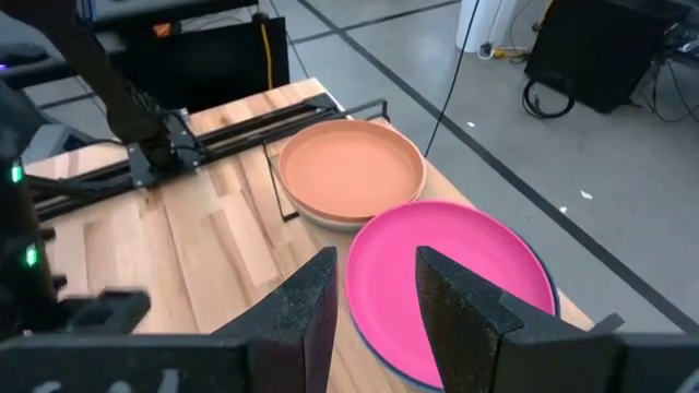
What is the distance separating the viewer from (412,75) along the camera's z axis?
2533 mm

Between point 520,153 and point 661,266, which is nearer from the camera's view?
point 661,266

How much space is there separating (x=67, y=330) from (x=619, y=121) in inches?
104.70

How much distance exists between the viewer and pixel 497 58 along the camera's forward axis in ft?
8.66

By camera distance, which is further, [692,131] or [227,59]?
[692,131]

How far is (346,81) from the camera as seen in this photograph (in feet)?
8.19

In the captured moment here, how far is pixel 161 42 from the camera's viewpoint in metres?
1.07

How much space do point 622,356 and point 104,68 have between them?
2.017 feet

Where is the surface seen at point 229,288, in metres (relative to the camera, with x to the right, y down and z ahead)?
(-0.182, 0.141, 0.546)

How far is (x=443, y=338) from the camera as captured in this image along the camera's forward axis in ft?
0.28

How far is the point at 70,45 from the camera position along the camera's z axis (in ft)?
1.46

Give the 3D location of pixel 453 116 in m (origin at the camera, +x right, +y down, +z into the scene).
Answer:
(0.647, -0.497, 2.178)

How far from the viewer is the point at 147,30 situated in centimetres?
102.3

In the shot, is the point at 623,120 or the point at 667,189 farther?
the point at 623,120

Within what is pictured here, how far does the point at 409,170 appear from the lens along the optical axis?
0.48 m

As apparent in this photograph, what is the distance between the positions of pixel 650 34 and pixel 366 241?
2417mm

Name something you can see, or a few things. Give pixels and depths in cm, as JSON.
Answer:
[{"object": "magenta plate", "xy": [406, 273], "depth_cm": 35.7}]

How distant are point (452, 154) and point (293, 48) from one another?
1648 millimetres
